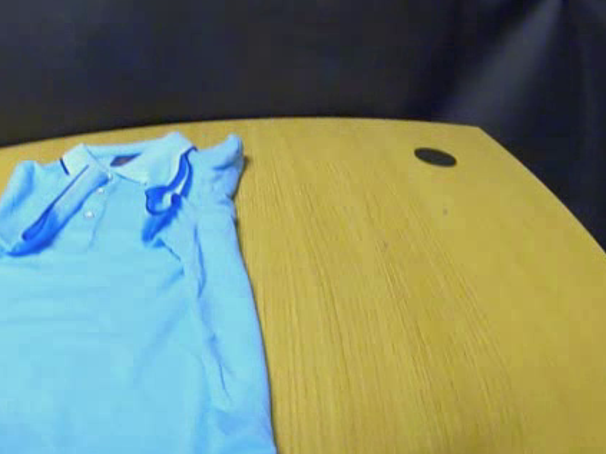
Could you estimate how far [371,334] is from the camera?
0.32 m

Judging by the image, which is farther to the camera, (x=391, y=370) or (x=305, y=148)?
(x=305, y=148)

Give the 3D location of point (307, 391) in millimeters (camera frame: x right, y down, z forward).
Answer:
(7, 113, 270)

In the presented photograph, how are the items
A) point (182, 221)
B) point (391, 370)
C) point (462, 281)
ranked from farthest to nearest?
point (182, 221), point (462, 281), point (391, 370)

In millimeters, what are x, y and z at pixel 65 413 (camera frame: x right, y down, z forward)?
(-141, 130, 231)

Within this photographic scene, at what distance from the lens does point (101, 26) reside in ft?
1.82

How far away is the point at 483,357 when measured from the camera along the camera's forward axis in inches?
12.05

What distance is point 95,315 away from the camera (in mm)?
311

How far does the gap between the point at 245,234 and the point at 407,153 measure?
30.0cm

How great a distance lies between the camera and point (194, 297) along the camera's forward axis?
33.2 centimetres

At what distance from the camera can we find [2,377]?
0.807ft

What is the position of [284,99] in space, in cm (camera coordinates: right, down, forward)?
(-1.3, -22.1, 68.8)

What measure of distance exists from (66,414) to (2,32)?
606mm

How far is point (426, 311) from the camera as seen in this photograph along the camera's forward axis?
0.34 meters

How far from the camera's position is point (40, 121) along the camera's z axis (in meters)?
0.62

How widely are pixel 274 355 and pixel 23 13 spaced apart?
1.993 feet

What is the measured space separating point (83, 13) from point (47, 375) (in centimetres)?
55.7

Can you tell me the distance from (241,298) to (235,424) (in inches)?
4.62

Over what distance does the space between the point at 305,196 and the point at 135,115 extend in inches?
13.40

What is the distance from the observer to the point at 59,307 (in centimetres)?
31.5

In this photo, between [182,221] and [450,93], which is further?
[450,93]

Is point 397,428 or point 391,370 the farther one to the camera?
point 391,370

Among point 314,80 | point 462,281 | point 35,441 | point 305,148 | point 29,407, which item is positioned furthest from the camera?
point 314,80
